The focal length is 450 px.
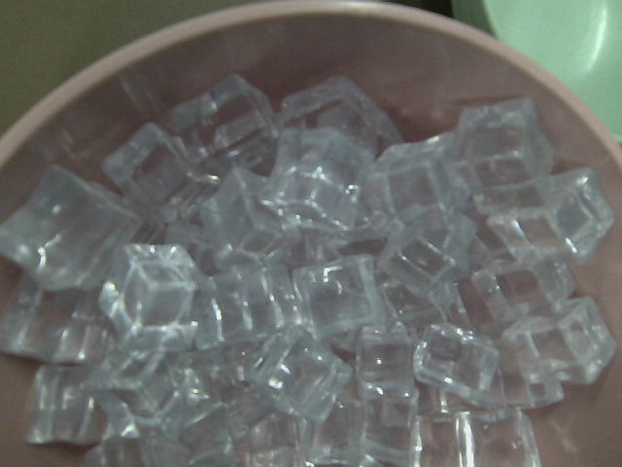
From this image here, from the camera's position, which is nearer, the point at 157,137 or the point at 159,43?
the point at 159,43

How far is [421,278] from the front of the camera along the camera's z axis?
0.15 metres

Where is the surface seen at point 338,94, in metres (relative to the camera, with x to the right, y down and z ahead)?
(0.008, -0.040, 0.131)

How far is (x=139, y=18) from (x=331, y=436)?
0.18m

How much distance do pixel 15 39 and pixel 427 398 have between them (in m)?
0.21

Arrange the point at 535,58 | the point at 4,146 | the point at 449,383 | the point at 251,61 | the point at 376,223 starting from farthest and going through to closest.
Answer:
the point at 535,58 → the point at 449,383 → the point at 376,223 → the point at 251,61 → the point at 4,146

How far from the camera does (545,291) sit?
0.14 meters

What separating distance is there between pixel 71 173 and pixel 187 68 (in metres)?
0.04

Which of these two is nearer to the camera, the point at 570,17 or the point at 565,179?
the point at 565,179

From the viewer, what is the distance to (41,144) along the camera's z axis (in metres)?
0.10

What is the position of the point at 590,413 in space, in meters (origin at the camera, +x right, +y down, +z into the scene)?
(0.090, 0.059, 0.145)

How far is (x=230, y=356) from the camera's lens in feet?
0.47

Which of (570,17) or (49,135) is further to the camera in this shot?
(570,17)

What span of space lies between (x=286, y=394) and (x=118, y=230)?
7.3 cm

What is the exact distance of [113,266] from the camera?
12.3 centimetres

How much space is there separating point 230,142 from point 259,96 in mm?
15

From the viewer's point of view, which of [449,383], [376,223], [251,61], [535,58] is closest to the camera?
[251,61]

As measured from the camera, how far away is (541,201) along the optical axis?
0.12 meters

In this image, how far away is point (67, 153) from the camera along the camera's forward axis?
0.11 meters

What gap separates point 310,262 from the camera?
0.15 meters

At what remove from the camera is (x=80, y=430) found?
0.13 m

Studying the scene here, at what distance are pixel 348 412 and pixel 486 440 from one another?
5.4 centimetres

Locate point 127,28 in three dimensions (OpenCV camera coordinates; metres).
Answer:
(-0.074, -0.082, 0.180)
